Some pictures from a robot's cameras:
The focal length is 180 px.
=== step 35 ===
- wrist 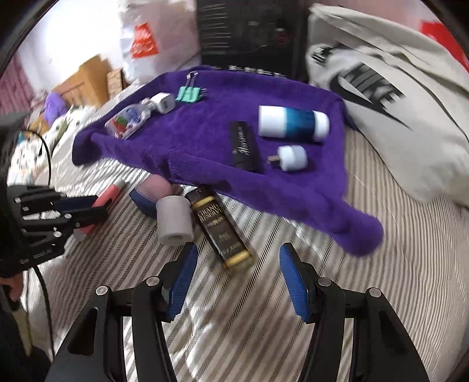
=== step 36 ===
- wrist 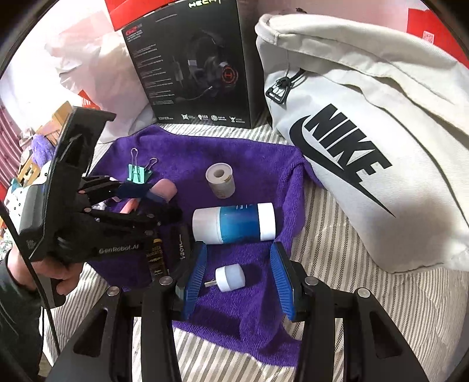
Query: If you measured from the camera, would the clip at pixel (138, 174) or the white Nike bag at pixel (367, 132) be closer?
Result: the white Nike bag
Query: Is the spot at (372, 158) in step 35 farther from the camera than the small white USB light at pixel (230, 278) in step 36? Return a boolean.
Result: true
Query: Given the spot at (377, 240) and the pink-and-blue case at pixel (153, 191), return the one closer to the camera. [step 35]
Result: the spot at (377, 240)
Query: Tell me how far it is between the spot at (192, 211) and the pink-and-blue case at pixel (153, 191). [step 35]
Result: around 4.0 centimetres
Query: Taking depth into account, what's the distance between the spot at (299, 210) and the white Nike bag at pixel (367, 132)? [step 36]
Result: around 9.4 centimetres
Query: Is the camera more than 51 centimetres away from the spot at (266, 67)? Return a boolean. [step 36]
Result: false
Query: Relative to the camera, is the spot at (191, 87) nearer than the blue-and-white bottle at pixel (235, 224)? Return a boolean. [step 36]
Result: false
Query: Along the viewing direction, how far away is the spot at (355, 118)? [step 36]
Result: around 12.0 centimetres
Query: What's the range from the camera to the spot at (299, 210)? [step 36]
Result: around 15.8 centimetres
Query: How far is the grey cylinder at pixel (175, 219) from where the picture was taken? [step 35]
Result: around 12.8 centimetres
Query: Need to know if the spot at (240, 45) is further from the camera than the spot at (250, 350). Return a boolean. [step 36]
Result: true
